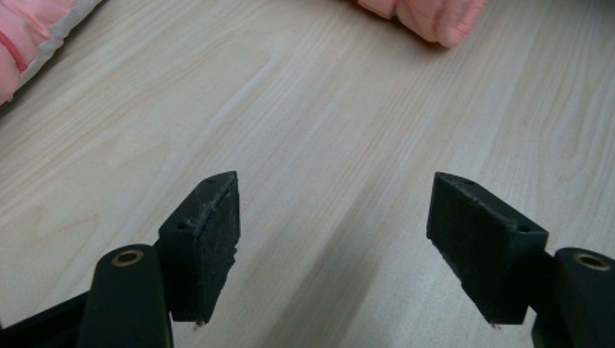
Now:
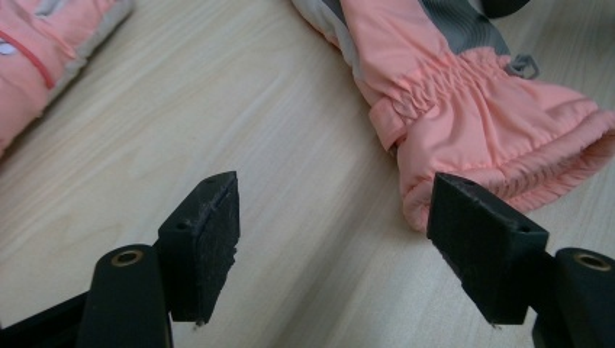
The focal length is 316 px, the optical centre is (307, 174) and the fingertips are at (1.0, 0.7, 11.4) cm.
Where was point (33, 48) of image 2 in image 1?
[2, 26]
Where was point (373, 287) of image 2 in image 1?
[368, 283]
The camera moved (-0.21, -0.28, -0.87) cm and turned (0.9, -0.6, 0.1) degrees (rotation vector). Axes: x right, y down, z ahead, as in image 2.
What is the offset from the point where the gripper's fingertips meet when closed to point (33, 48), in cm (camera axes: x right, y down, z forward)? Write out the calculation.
Match in image 1: (2, 26)
Lens distortion: small, but the shift is too small to rely on once the turn is undone
Depth ≈ 14.4 cm
Right of the camera = (x − centre x) × depth ÷ focal length = (33 − 307) × 14.4 ÷ 316 = -12.5 cm
Down from the camera = (y − centre y) × depth ÷ focal length = (48 − 174) × 14.4 ÷ 316 = -5.7 cm
From the fingertips = (right, down, depth) − fingertips = (-12.5, -5.7, 14.4) − (1.0, 0.7, 11.4) = (-13.5, -6.4, 3.0) cm
If I closed now, would that point be between the fingertips? no
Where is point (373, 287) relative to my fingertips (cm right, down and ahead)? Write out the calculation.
Match in image 1: (368, 283)
Lens distortion: small
With the camera's turn undone = (368, 283) rotated by (-0.9, 0.6, -0.1) degrees = (372, 289)
Parallax in y = 289 − 287 = 2 px, too small to triangulate
Depth ≈ 13.5 cm
Right of the camera = (x − centre x) × depth ÷ focal length = (373 − 307) × 13.5 ÷ 316 = 2.8 cm
Down from the camera = (y − centre y) × depth ÷ focal length = (287 − 174) × 13.5 ÷ 316 = 4.8 cm
From the fingertips = (right, down, depth) − fingertips = (2.8, 4.8, 13.5) − (1.0, 0.7, 11.4) = (1.8, 4.1, 2.1) cm
If I closed now, would that point be between the fingertips? no
